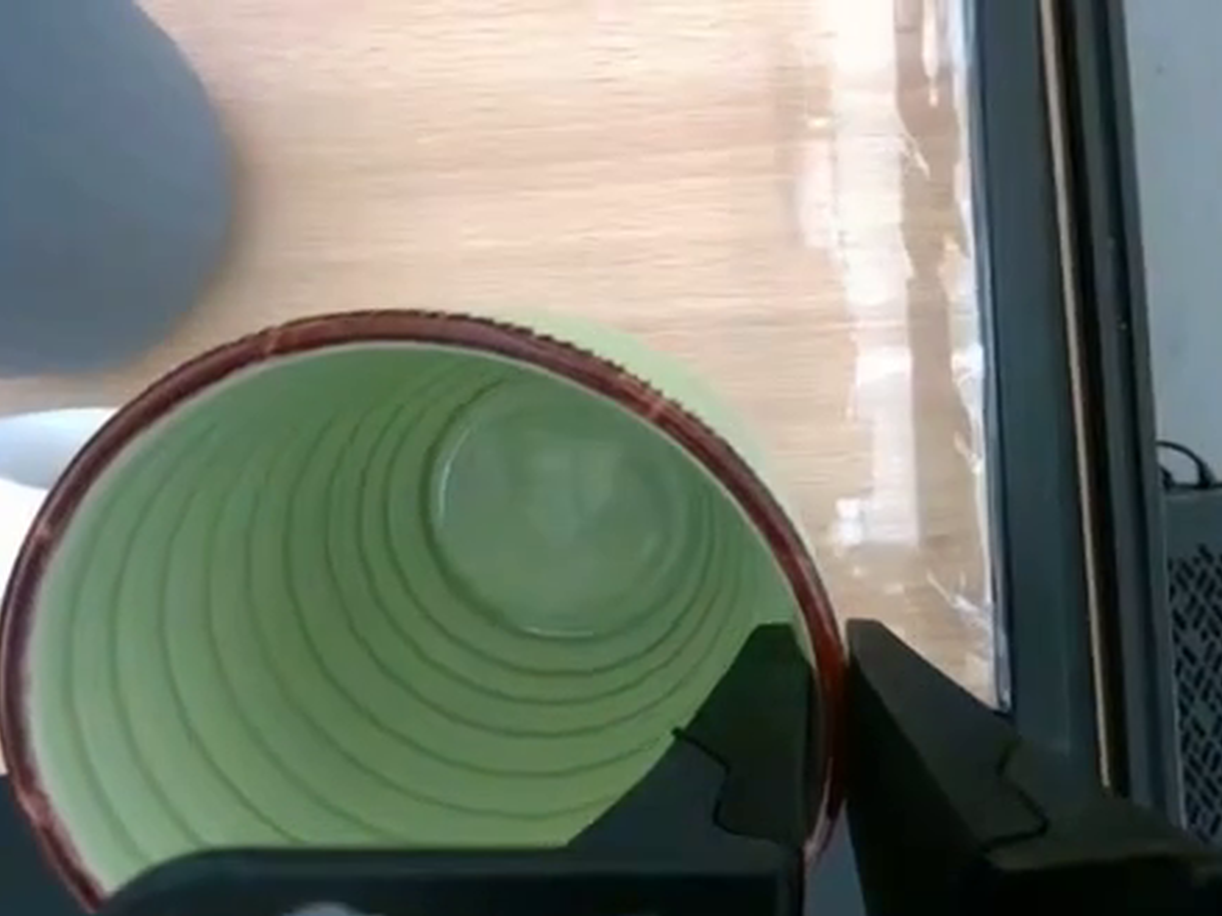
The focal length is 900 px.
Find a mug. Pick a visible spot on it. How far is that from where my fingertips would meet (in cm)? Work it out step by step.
Where the fingertips would meet: pixel (814, 660), depth ≈ 10.9 cm
Mug: pixel (407, 558), depth ≈ 14.7 cm
Forward = object depth - fingertip depth = 14.7 - 10.9 = 3.8 cm
Right of the fingertips ≈ -6.3 cm
Down from the fingertips ≈ -1.0 cm
Straight-line distance = √(forward² + right² + down²) = √(3.8² + (-6.3)² + (-1.0)²) = 7.4 cm
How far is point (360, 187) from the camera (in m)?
0.201
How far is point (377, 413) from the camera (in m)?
0.131
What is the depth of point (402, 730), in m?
0.134
